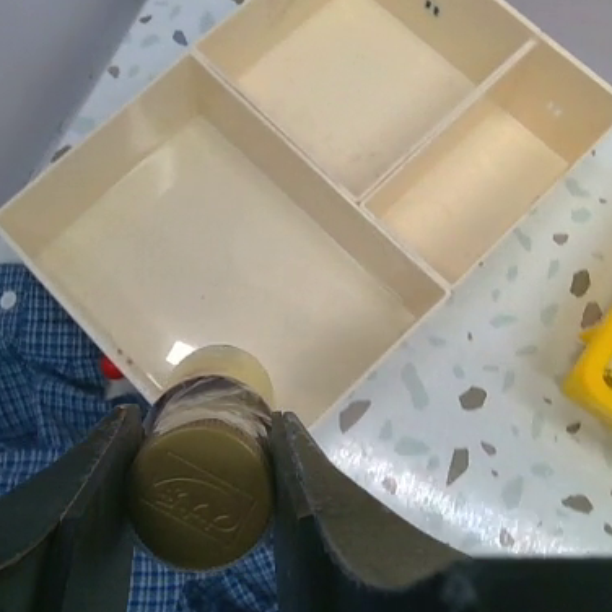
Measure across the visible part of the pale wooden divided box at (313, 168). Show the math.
Real span ~ 22.5 cm
Edges: (200, 42), (436, 305)
Apparent span = sqrt((436 - 200)**2 + (305 - 42)**2) = 353 px
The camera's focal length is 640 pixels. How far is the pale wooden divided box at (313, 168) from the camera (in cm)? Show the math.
Distance = focal length * real span / apparent span = 640 * 22.5 / 353 = 40.8 cm
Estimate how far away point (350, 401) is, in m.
0.42
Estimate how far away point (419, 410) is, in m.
0.42
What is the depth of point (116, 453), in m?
0.11
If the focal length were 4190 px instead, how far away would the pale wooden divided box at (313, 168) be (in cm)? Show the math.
Distance = focal length * real span / apparent span = 4190 * 22.5 / 353 = 267.1 cm
